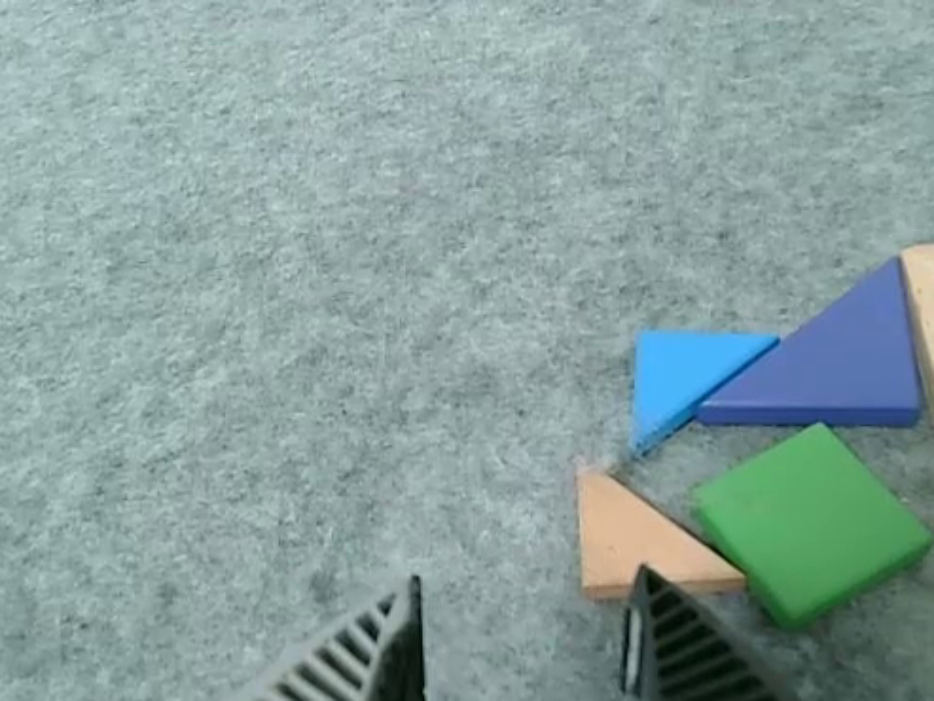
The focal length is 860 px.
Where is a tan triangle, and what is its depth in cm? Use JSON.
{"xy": [624, 531], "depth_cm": 17.9}
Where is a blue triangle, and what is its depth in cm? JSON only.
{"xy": [844, 370], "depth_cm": 19.3}
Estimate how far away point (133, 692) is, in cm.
17.1
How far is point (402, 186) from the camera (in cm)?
23.4
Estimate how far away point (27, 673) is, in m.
0.176
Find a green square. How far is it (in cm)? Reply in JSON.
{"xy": [802, 516], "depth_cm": 17.1}
